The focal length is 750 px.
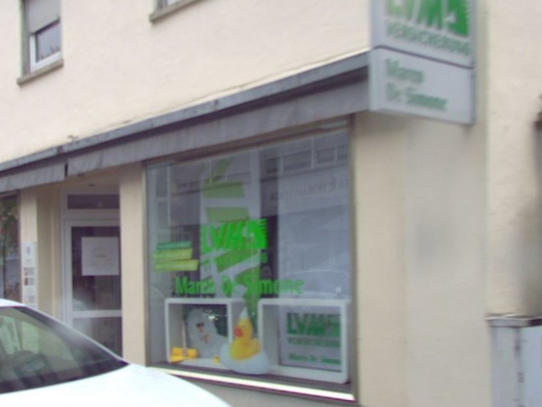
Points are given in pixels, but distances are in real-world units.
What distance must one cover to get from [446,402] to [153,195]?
3856 mm

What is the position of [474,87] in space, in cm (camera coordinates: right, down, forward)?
(127, -71, 522)

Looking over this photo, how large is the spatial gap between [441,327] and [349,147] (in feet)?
6.27

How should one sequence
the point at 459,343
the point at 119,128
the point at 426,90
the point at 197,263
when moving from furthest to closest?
the point at 119,128, the point at 197,263, the point at 459,343, the point at 426,90

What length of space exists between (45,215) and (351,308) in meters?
4.77

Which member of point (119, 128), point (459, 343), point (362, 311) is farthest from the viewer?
point (119, 128)

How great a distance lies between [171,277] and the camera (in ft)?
26.2

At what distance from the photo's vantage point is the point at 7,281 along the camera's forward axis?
12.7m

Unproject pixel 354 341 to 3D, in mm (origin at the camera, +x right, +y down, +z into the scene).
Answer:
(653, 1081, 6152)

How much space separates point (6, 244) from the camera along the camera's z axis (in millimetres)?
10646

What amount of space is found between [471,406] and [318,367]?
186 centimetres

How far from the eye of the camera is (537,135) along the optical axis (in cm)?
553

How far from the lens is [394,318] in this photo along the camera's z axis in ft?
18.4

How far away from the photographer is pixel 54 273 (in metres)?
9.57

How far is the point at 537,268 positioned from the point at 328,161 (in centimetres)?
200

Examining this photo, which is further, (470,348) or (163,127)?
(163,127)

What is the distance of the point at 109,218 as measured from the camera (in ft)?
32.4

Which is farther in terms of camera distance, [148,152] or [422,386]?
[148,152]

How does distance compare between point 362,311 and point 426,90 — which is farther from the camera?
point 362,311

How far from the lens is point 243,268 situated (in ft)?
24.4

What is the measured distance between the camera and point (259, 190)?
7310 millimetres

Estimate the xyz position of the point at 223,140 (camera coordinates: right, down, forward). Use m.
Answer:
(-0.43, -0.53, 6.66)

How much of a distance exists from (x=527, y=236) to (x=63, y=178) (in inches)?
207
